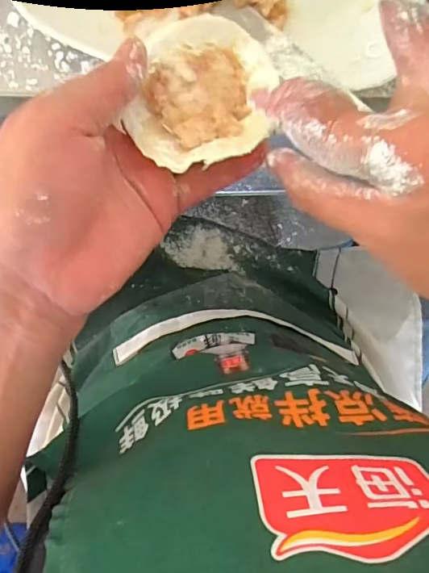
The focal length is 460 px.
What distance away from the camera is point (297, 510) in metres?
0.17

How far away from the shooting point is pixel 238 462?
0.618 feet

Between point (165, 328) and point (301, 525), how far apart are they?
0.25 metres

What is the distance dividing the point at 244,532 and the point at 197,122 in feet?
0.54

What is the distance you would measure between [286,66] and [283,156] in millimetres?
99

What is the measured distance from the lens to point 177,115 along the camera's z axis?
0.670ft

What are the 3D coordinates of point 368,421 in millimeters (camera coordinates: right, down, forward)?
(77, 67, 228)

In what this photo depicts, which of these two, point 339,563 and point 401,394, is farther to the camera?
point 401,394

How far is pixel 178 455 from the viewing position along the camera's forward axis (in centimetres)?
19.6

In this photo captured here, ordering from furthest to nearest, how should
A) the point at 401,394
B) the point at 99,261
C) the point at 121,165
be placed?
the point at 401,394 > the point at 121,165 > the point at 99,261

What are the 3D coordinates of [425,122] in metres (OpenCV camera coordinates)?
(0.066, -0.051, 0.143)

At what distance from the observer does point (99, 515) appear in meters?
0.17

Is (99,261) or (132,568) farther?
(99,261)

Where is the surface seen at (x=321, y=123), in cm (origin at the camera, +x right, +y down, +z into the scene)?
(3.7, -5.7, 16.0)

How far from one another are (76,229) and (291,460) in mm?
129

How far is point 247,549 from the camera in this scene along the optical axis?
0.16 metres

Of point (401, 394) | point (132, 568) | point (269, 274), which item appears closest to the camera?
point (132, 568)

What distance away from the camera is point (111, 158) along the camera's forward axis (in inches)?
8.17

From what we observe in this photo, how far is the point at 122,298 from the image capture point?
497 millimetres

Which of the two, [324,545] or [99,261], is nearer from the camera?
[324,545]

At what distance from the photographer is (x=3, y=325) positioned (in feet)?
0.58
